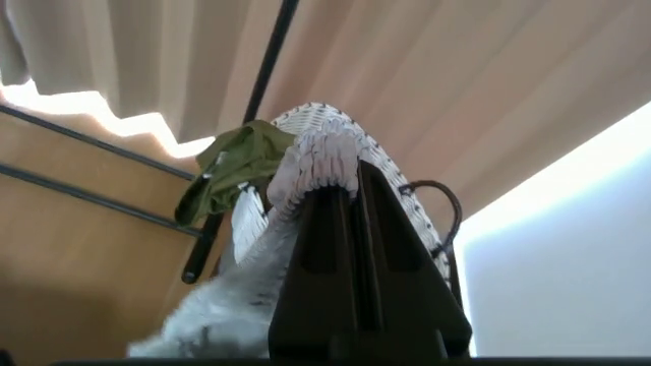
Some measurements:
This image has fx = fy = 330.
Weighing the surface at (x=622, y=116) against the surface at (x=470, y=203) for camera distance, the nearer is the surface at (x=622, y=116).
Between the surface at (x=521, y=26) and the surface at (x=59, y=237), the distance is 110 centimetres.
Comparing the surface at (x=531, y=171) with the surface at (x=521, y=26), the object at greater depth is the surface at (x=531, y=171).
